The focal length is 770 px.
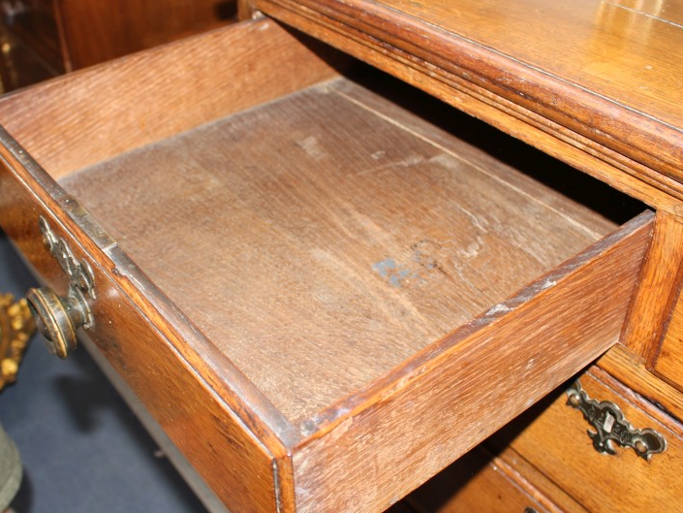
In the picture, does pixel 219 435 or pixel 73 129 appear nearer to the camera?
pixel 219 435

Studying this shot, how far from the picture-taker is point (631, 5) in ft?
2.11

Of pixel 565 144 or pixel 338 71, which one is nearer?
pixel 565 144

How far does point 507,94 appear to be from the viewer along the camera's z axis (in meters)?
0.57

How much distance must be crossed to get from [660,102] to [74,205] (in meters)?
0.41

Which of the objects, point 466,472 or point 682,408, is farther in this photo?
point 466,472

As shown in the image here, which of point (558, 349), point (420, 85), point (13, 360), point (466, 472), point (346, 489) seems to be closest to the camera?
point (346, 489)

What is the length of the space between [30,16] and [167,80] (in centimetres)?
93

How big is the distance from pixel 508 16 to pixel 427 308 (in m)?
0.24

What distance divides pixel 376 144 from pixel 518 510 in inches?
15.7

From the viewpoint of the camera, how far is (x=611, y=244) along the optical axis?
51cm

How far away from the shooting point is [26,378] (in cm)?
144

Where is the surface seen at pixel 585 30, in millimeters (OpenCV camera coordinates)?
(187, -173, 600)

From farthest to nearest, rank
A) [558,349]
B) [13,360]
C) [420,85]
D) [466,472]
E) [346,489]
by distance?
[13,360]
[466,472]
[420,85]
[558,349]
[346,489]

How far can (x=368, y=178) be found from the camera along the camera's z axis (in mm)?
780

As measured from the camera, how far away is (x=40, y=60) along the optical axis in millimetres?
1608

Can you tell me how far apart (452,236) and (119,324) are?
0.31 meters

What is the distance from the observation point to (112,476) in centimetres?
127

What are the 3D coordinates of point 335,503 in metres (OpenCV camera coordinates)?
(0.00, 0.14, 0.44)

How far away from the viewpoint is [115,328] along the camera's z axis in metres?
0.54

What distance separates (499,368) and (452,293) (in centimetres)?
16

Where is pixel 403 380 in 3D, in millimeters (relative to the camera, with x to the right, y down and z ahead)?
(34, 67, 423)

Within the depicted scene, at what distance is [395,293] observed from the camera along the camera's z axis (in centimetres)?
64
